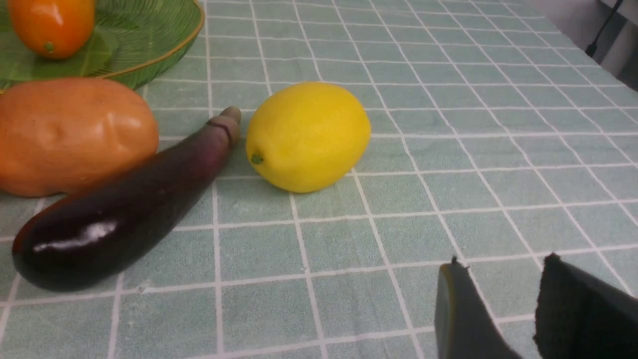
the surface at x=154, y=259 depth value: 24.3 cm
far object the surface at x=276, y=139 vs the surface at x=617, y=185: the surface at x=617, y=185
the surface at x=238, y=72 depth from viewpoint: 39.0 cm
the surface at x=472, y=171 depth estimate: 33.3 cm
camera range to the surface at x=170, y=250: 24.8 cm
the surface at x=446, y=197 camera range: 30.9 cm
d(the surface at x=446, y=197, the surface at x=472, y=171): 3.9 cm
